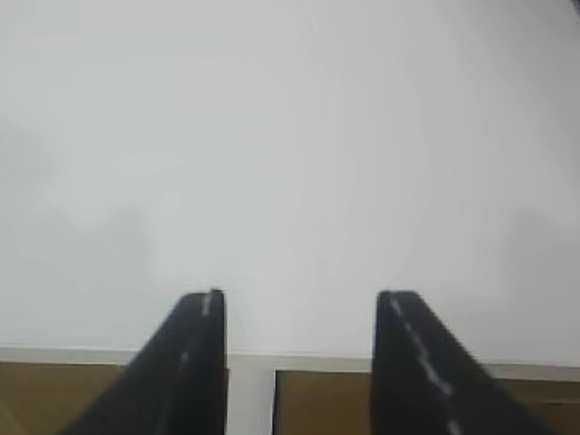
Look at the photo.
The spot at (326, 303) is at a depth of 36.0 cm.
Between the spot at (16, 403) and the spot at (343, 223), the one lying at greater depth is the spot at (16, 403).
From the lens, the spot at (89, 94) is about 42.1 cm away.
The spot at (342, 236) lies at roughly 37.7 cm from the camera.
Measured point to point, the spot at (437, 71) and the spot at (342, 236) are 11.6 cm apart.
